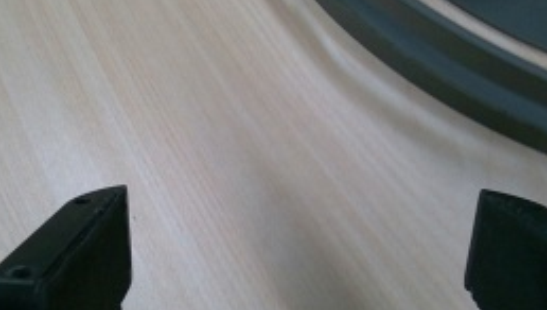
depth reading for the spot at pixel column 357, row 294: 0.15 m.
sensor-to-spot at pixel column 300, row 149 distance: 0.17 m.
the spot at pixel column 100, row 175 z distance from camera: 0.18 m.
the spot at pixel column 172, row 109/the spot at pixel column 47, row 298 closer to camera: The spot at pixel column 47, row 298.
